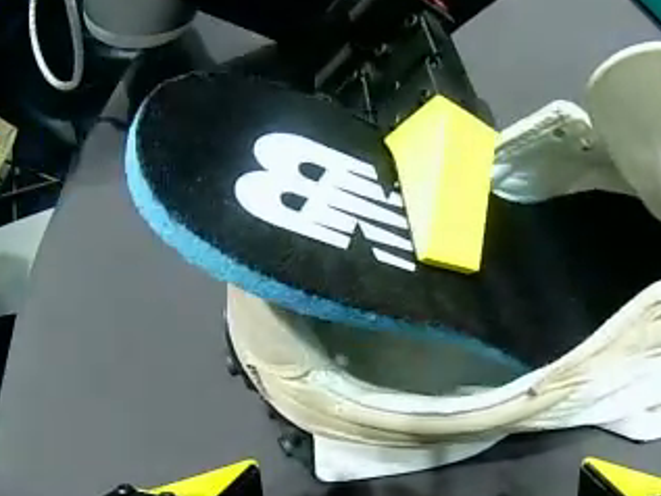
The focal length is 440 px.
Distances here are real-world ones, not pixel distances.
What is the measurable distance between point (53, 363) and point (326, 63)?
0.835 feet

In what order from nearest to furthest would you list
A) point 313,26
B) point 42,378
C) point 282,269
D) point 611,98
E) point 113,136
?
point 282,269 → point 611,98 → point 313,26 → point 42,378 → point 113,136

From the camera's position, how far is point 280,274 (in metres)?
0.075

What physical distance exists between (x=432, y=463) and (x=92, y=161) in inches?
14.86

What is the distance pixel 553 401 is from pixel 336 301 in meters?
0.070

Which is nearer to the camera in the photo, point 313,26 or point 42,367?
point 313,26

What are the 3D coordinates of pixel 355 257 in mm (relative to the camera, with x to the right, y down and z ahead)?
(5, 2, 87)

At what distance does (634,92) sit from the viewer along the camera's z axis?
98mm

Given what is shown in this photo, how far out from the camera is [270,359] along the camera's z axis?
115mm

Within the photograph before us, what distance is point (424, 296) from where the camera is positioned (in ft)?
0.309

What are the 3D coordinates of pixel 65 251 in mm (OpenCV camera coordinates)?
(-214, -5, 310)

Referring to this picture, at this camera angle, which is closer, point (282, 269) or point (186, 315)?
point (282, 269)

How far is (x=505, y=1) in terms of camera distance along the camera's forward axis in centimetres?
40.5

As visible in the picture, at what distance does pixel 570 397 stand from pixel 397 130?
8.6 centimetres

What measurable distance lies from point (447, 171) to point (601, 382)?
7.1cm

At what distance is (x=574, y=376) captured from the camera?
97mm

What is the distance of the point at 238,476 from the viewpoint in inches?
3.77

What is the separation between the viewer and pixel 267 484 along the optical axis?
0.611ft

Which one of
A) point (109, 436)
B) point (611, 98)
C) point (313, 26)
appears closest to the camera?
point (611, 98)

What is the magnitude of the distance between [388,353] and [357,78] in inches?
3.64

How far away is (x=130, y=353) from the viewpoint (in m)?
0.244

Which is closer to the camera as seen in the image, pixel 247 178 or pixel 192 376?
pixel 247 178

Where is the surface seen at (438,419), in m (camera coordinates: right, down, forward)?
(0.029, 0.047, 0.112)
